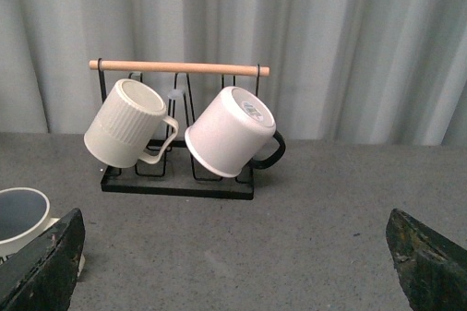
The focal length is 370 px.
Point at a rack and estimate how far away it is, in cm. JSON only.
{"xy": [177, 176], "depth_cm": 57.7}
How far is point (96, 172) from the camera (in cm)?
59.2
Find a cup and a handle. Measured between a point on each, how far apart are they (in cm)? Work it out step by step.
Cup: pixel (130, 114), depth ≈ 45.8 cm
Handle: pixel (147, 158), depth ≈ 52.1 cm
Gap in the image plane ≈ 5.9 cm
Depth gap = 52.1 − 45.8 = 6.3 cm
Total distance = √(gap in the image plane² + depth gap²) = √(5.9² + 6.3²) = 8.6 cm
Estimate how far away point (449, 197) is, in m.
0.548
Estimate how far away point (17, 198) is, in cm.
39.9
